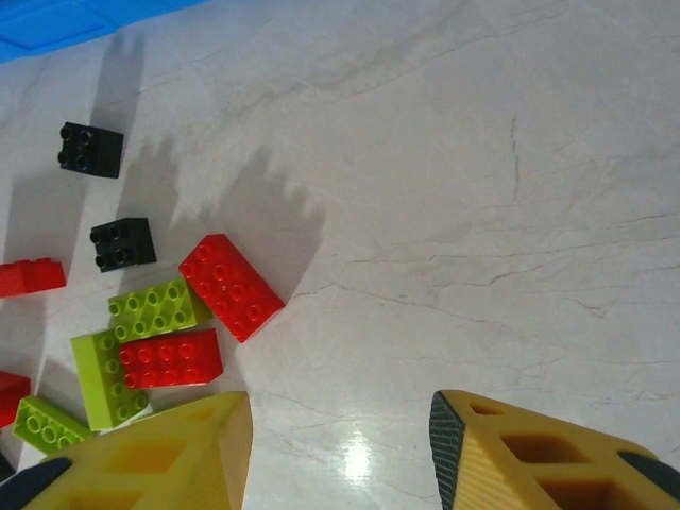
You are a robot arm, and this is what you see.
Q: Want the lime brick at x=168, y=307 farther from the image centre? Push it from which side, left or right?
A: Right.
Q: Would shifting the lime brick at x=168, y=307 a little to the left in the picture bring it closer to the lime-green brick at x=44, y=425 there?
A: Yes.
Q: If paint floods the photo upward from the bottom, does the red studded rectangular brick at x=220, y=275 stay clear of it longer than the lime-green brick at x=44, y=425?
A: Yes.
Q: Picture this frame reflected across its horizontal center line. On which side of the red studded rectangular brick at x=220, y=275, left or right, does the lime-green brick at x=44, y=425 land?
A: Left.
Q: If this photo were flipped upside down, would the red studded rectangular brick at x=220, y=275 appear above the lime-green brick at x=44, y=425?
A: No.
